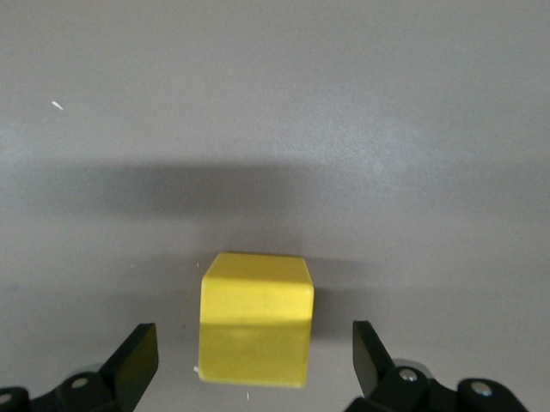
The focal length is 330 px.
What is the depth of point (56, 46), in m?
0.181
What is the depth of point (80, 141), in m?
0.185
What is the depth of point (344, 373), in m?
0.198
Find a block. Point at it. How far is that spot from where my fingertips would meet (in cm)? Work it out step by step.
Where the fingertips would meet: at (255, 328), depth: about 16.4 cm
Block: at (255, 322), depth: about 14.8 cm
Ahead = object depth - fingertip depth = 14.8 - 16.4 = -1.6 cm
Right of the fingertips: about 0.1 cm
Down from the fingertips: about -0.9 cm
Total distance = sqrt(ahead^2 + right^2 + down^2) = sqrt((-1.6)^2 + 0.1^2 + (-0.9)^2) = 1.8 cm
